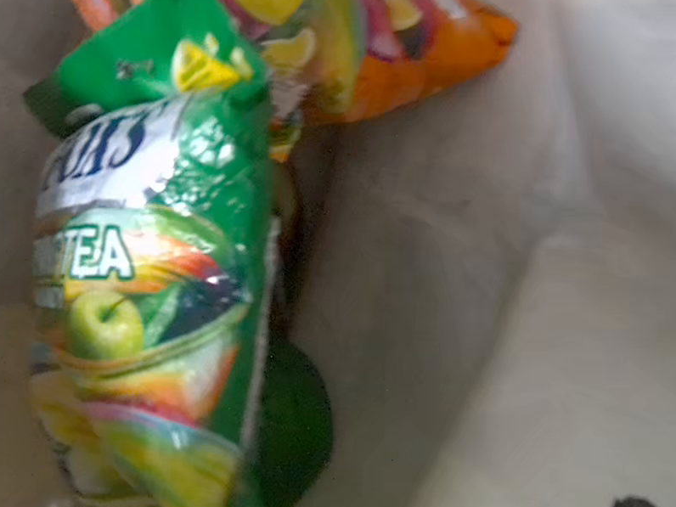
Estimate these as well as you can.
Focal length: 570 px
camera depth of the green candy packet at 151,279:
14.0 centimeters
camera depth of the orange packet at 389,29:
18.0 centimeters
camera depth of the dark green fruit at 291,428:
20.8 centimeters
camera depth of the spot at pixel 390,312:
23.7 centimeters
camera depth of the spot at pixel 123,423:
14.0 centimeters
